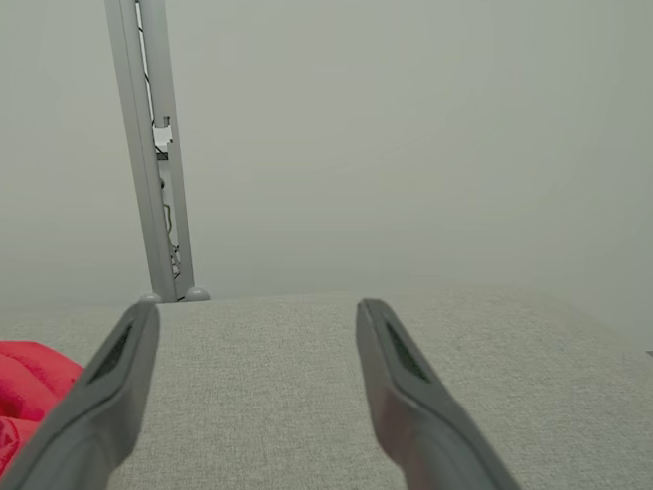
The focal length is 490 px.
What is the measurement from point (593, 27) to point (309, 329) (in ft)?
1.939

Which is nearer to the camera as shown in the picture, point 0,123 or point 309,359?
point 309,359

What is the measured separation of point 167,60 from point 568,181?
23.61 inches

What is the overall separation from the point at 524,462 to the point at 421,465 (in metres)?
0.239

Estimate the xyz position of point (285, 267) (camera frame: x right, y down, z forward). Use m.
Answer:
(-0.066, 0.037, 0.771)

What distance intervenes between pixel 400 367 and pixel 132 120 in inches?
25.77

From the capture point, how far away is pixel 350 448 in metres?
0.273

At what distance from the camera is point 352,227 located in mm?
761

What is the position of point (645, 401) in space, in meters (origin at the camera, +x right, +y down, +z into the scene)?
(0.206, 0.103, 0.343)

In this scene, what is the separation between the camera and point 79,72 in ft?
2.001

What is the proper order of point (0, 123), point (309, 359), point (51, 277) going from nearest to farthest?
point (309, 359) < point (0, 123) < point (51, 277)

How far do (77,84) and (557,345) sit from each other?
2.033 feet

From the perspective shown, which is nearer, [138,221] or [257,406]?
[257,406]

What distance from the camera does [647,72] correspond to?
0.741m

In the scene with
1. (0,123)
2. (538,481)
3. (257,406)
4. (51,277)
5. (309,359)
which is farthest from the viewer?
(51,277)

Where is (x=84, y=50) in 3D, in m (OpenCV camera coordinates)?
(-0.310, -0.252, 0.603)

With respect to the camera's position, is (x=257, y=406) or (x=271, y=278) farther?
(x=271, y=278)

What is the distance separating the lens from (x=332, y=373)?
0.343m

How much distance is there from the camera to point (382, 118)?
0.709 m

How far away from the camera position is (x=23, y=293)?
0.694 metres

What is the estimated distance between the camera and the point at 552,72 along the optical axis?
0.722 m

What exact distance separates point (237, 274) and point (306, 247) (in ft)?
0.386

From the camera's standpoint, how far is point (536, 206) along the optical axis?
31.19 inches
